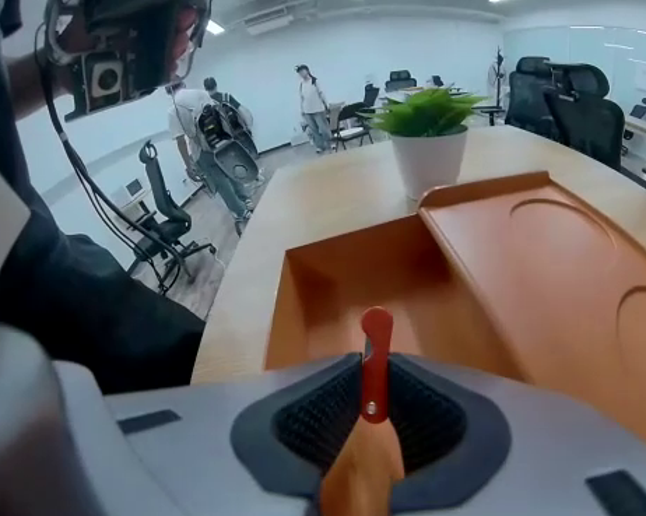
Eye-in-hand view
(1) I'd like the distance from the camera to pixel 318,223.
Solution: approx. 32.9 centimeters
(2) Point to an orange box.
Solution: 283,306
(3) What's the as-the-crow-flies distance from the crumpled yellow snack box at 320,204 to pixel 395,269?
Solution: I can't spot any crumpled yellow snack box.
